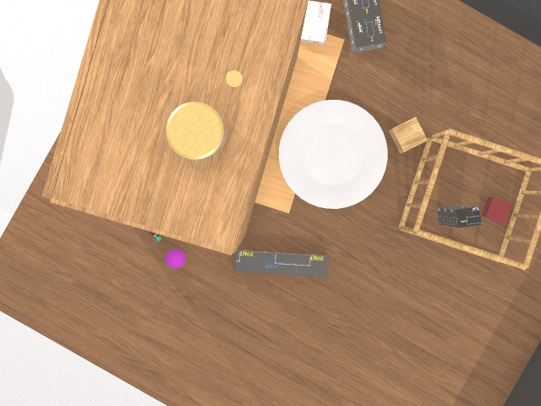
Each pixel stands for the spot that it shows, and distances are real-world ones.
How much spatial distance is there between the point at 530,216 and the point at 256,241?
1.871 feet

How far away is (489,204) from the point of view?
1830 millimetres

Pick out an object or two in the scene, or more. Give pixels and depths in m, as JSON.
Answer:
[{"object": "box", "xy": [459, 216], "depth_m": 1.665}, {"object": "plate", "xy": [333, 154], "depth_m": 1.853}]

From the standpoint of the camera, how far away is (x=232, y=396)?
1864mm

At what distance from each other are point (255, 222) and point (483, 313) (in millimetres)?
531

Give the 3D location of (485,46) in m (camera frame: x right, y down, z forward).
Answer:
(0.464, -0.338, 1.857)

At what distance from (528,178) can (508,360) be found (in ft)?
1.296

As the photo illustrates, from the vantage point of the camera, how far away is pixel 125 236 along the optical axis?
6.105 ft

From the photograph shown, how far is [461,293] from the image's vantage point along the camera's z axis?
186.2 cm

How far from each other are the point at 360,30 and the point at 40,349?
1.431 m

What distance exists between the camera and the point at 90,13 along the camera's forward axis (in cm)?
257.5

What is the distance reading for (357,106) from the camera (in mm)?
1840

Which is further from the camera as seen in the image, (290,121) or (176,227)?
(290,121)

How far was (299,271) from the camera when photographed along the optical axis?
1.822 metres

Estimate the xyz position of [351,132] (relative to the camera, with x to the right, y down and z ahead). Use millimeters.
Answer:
(174, -152, 1853)

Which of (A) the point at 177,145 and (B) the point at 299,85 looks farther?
(B) the point at 299,85

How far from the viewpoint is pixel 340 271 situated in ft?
6.108
